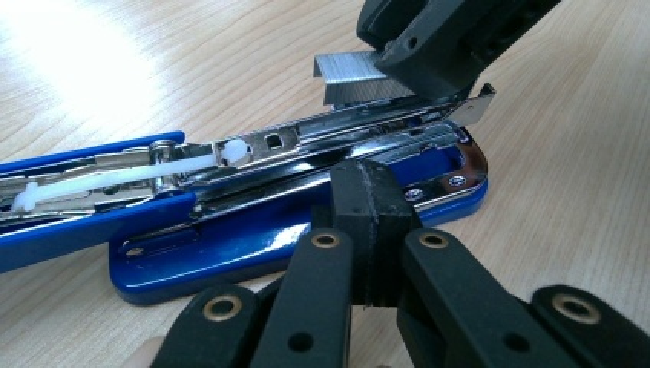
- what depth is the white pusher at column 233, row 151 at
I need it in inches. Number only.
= 3.8
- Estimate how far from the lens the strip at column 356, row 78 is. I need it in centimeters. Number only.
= 9.1
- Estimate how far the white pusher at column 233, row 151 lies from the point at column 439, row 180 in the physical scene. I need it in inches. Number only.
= 2.7
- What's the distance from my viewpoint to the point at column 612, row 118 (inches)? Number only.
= 6.5
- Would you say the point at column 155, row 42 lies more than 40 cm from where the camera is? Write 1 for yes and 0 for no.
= 0
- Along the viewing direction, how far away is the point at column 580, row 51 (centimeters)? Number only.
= 19.5
